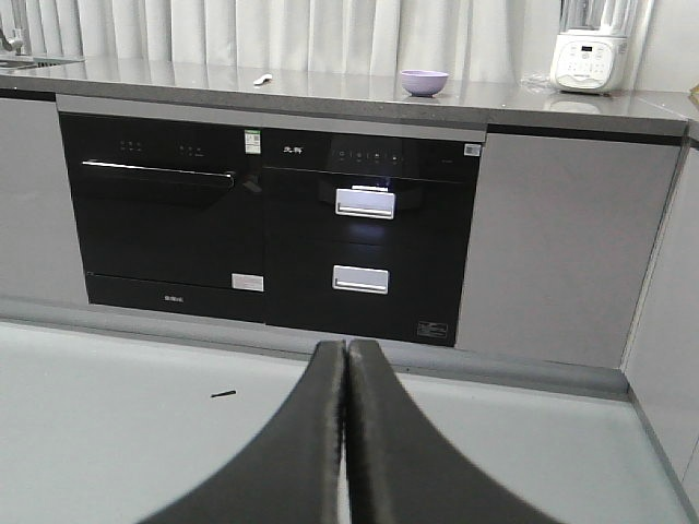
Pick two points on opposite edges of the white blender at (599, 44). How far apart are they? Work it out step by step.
True size ~ 19.5 cm
Edge pixels: (557, 37), (626, 50)
Apparent size = sqrt((626 - 557)**2 + (50 - 37)**2) = 70 px
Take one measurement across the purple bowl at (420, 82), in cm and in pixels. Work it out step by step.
True size ~ 11.2 cm
Edge pixels: (402, 82), (445, 82)
Apparent size = 445 - 402 = 43 px
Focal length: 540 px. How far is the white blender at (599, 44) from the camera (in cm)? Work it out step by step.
Depth = focal length * true size / apparent size = 540 * 19.5 / 70 = 150.4 cm
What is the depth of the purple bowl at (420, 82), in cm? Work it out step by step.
Depth = focal length * true size / apparent size = 540 * 11.2 / 43 = 140.7 cm
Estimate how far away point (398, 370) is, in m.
1.680
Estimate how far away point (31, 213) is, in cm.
165.5
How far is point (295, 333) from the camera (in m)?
1.694
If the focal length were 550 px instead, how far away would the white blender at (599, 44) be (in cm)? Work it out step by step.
Depth = focal length * true size / apparent size = 550 * 19.5 / 70 = 153.2 cm
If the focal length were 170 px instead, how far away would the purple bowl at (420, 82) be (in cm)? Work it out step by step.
Depth = focal length * true size / apparent size = 170 * 11.2 / 43 = 44.3 cm
